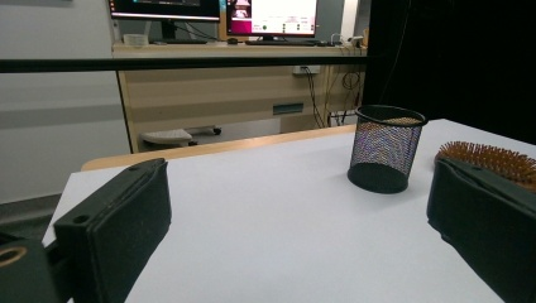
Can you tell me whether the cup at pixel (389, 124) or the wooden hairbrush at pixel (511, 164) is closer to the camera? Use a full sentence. Between the cup at pixel (389, 124) and the wooden hairbrush at pixel (511, 164), the one that comes first in depth is the cup.
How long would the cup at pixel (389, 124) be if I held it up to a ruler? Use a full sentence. Measured end to end, the cup at pixel (389, 124) is approximately 12.6 cm.
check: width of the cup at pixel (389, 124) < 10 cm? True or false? true
